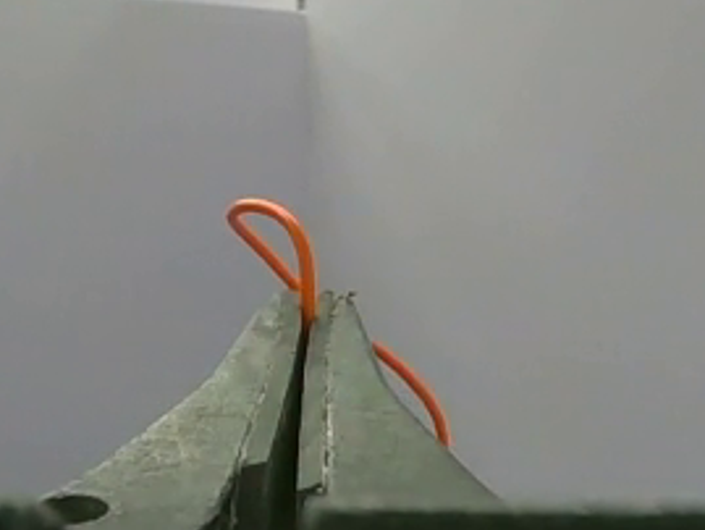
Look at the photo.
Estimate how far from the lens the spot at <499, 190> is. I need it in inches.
About 43.6in.
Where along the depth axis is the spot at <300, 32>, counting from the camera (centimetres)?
About 132.0cm.
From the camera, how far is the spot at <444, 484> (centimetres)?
About 8.4cm.
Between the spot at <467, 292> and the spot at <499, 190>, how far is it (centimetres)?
About 12.4cm.
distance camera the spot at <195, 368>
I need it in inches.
About 49.1in.
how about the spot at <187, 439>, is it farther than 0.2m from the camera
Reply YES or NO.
NO.
